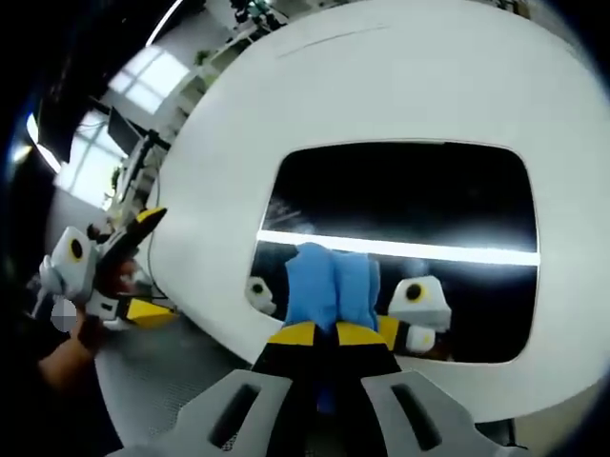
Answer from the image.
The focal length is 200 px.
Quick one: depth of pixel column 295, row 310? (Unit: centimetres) About 11 centimetres
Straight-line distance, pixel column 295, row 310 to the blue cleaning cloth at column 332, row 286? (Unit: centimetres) About 3 centimetres
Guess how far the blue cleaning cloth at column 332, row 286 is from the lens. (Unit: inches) About 4 inches
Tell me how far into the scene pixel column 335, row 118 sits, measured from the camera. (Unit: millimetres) About 196 millimetres
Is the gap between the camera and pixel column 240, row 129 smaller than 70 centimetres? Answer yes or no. Yes
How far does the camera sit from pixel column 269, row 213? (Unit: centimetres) About 19 centimetres
